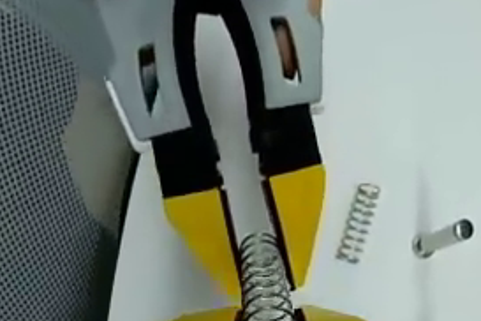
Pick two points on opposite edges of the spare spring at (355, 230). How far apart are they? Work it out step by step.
Actual size ≈ 5.4 cm
Opposite edges: (346, 261), (370, 183)
Size in the image = √((370 - 346)² + (261 - 183)²) = 82 px
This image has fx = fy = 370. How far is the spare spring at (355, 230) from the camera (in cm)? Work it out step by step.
Distance from the camera = focal length · actual size / size in the image = 370 · 5.4 / 82 = 24.4 cm
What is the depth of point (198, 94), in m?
0.14
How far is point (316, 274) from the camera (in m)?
0.22
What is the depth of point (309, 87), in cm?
13.6
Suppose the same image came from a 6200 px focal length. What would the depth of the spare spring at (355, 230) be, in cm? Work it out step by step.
Distance from the camera = focal length · actual size / size in the image = 6200 · 5.4 / 82 = 408.3 cm
